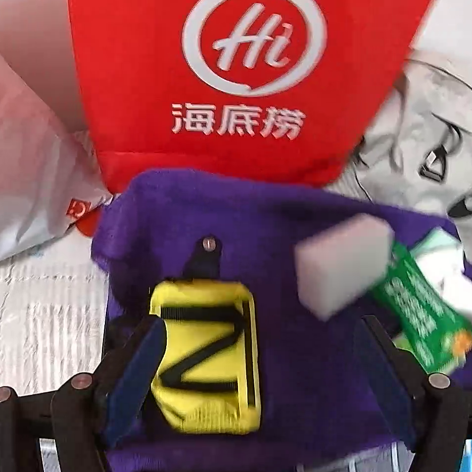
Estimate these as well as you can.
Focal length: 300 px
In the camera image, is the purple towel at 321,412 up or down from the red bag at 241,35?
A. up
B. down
B.

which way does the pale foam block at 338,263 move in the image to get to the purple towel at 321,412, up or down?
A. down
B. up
A.

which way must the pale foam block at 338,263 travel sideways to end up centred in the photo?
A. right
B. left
B.

